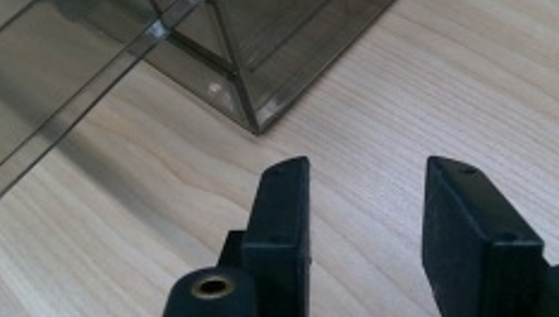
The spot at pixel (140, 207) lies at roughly 20.2 centimetres from the camera.
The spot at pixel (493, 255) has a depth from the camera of 6.9 centimetres.
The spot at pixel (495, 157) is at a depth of 19.0 centimetres.
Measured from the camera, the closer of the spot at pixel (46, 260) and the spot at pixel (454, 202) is the spot at pixel (454, 202).
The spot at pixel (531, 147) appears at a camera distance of 18.9 centimetres.
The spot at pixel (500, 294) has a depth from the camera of 7.1 centimetres.
